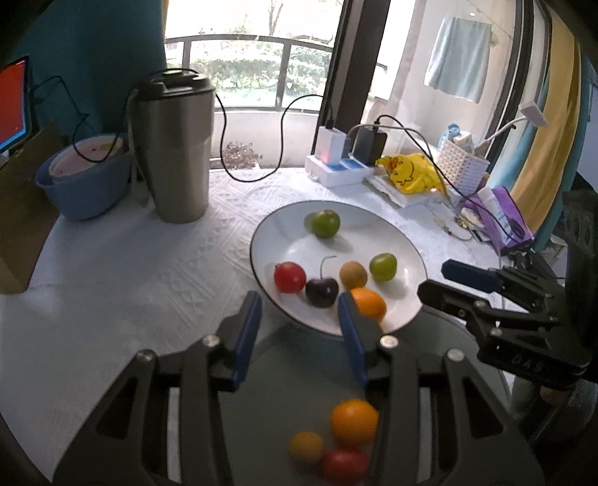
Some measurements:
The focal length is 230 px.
What is the depth value of point <349, 308>? Roughly is fine. Write numbers in words.
One hundred one millimetres
I'd like the distance from the camera to the red tomato at <289, 277>. Roughly is fine. Write numbers in words.
One hundred eighty-five millimetres
In this picture, how far from the camera is the white plate at <407, 250>? Roughly is fine. Write numbers in words.
Two hundred thirty-six millimetres
What's the additional depth of the light green fruit at <383, 266> compared with the dark cherry at <322, 292>? Roughly is fine. Write numbers in words.
Twenty-eight millimetres
Compute the depth of the white tablecloth at <131, 280> in camera coordinates. Roughly is fine. Write numbers in words.
One hundred seventy-nine millimetres
the brown kiwi-like fruit at <353, 274> or point <471, 332> nearer to camera
Point <471, 332>
Does the camera see the steel tumbler at <173, 150> at a greater distance than point <350, 241>? Answer yes or no.
No
which is deeper point <198, 61> or point <218, 238>
Point <198, 61>
